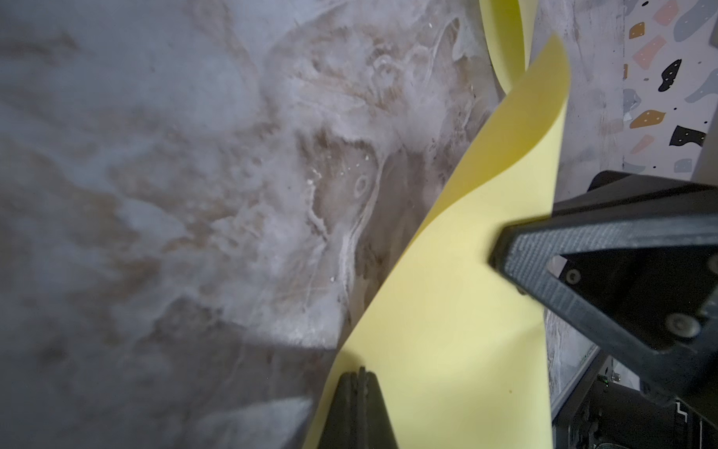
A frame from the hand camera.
farther from camera: point <129, 169> than point <278, 10>?
no
Could you check which is nearer to the camera, point <248, 121> or point <60, 81>?
point <60, 81>
So how far is point <248, 121> from point <629, 426>?
about 0.409 m
What's the camera's distance to point <629, 426>?
about 0.255 m
the depth at point <304, 214>?
about 0.081 m
